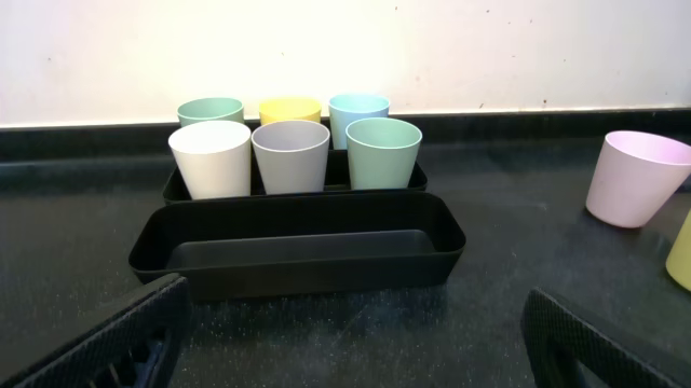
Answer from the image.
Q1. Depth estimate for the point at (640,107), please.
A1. 22.5 in.

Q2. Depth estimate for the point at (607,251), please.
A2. 13.1 in.

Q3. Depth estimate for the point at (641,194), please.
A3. 13.6 in.

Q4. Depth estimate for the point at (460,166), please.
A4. 19.3 in.

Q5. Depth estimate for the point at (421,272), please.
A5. 11.2 in.

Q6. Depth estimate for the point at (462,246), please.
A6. 10.9 in.

